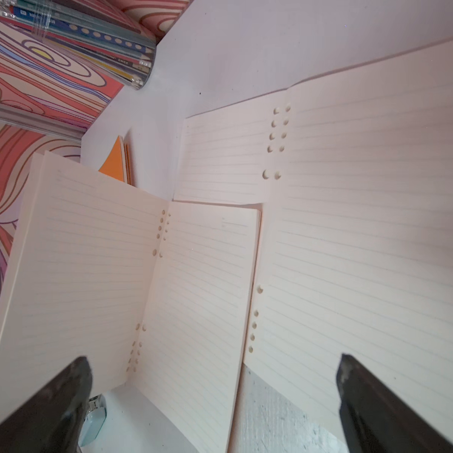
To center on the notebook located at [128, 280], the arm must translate left.
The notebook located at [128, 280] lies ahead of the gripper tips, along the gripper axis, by 183 millimetres.
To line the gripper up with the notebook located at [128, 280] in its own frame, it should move 110 millimetres left and 103 millimetres down.
